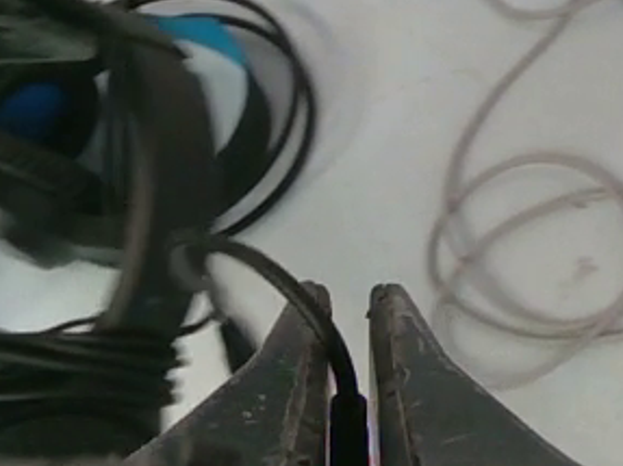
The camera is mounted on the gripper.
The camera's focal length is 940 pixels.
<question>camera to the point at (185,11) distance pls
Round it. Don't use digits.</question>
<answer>sixty-two centimetres</answer>
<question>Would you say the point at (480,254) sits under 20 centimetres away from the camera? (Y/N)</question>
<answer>N</answer>
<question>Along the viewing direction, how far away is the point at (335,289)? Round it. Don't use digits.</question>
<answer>forty-nine centimetres</answer>
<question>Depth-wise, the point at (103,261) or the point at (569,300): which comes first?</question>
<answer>the point at (569,300)</answer>
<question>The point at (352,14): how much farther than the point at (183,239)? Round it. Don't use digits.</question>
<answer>thirty-one centimetres</answer>
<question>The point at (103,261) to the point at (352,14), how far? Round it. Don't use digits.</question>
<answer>twenty-one centimetres</answer>
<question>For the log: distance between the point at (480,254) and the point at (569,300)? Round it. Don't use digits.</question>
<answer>five centimetres</answer>
